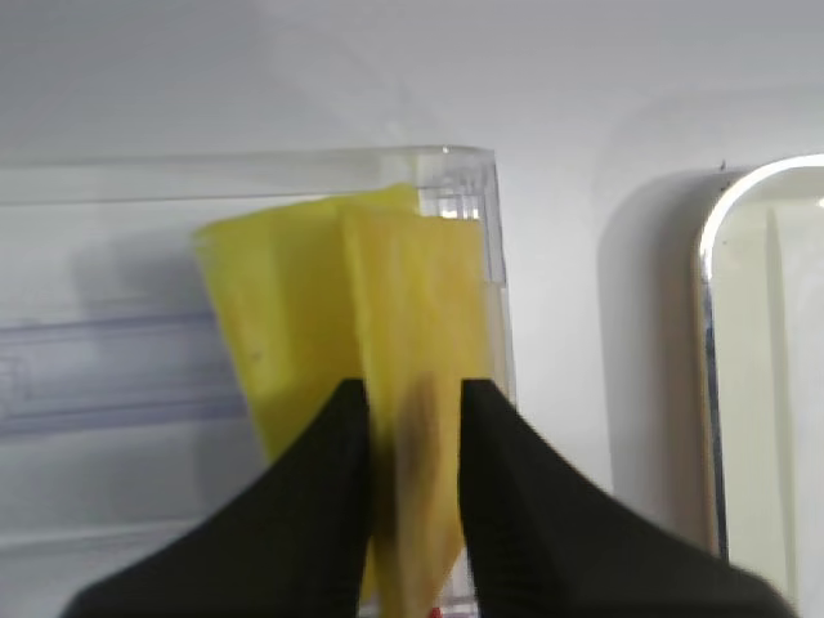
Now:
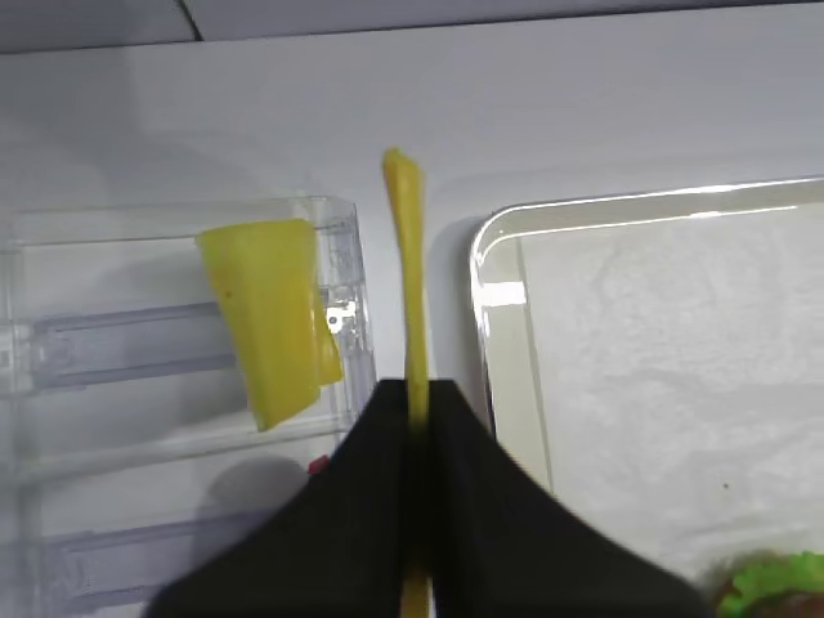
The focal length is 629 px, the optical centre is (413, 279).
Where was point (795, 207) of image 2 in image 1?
out of view
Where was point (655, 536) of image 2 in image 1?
out of view
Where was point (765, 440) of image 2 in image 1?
out of view
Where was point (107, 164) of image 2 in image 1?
[75, 69]
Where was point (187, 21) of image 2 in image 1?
out of view
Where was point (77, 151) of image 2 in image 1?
[28, 47]
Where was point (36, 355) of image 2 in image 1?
out of view
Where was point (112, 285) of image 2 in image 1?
[89, 274]
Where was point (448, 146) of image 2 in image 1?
[657, 44]
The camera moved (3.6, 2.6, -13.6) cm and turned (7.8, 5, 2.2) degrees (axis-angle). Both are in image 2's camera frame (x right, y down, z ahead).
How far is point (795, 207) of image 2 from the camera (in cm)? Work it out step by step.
Same point in image 1: out of view, so can't triangulate
Estimated depth ≈ 36.0 cm
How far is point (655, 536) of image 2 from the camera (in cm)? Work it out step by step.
Same point in image 1: out of view, so can't triangulate
Estimated depth ≈ 33.6 cm
